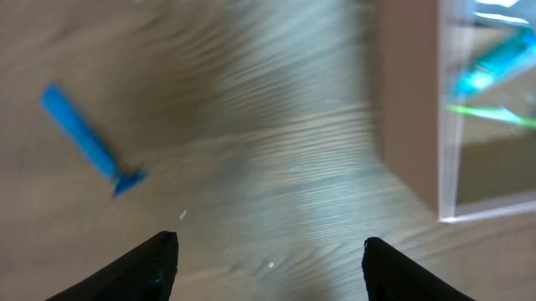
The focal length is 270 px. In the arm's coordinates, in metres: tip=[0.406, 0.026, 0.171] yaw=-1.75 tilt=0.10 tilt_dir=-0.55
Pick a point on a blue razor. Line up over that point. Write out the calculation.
Blue razor: pixel (59, 107)
Spot straight below the gripper: (262, 119)
Gap right in the picture ≈ -0.189 m
Gap up in the picture ≈ 0.012 m
Picture right, in the arm's axes = (cos(yaw), sin(yaw)) = (cos(-1.75), sin(-1.75)) = (-0.178, -0.984)
Picture up, in the arm's axes = (-sin(yaw), cos(yaw)) = (0.984, -0.178)
Move = gap right × picture right + gap up × picture up = -0.189 × (-0.178, -0.984) + 0.012 × (0.984, -0.178) = (0.045, 0.184) m
New position = tip + move = (0.406, 0.026) + (0.045, 0.184) = (0.451, 0.210) m
Distance to move = √(0.045² + 0.184²) = 0.189 m
Lined up before moving (within 0.02 m)? 0.189 ≥ 0.02, so no
